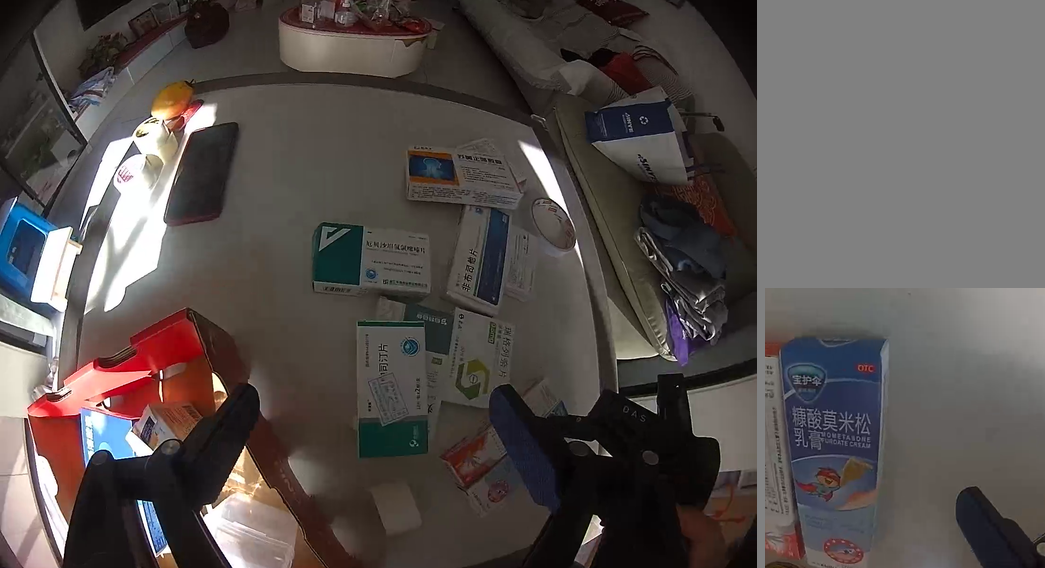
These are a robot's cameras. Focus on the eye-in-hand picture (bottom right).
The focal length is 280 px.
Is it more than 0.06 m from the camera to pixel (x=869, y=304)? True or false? true
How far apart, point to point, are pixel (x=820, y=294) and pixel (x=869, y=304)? approx 2.3 cm
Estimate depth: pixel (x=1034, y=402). Close to 12.7 cm.
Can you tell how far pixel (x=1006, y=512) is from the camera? 15.8 cm from the camera.
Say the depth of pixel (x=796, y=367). Approximately 10.9 cm.
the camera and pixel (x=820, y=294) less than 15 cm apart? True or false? true
